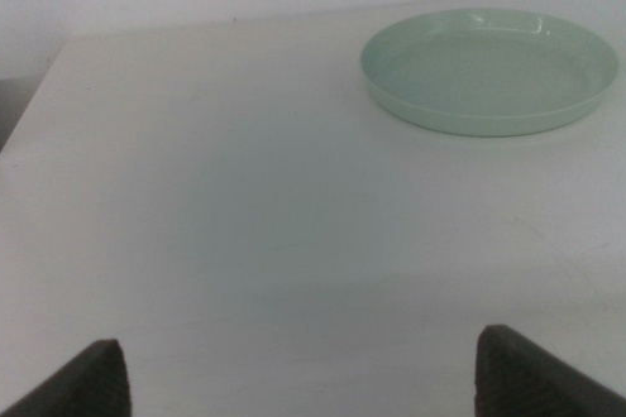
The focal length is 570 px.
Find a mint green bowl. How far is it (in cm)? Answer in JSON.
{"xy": [491, 72], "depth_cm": 45.0}
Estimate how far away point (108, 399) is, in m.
0.105
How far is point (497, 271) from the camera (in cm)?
28.8
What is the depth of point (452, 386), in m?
0.239
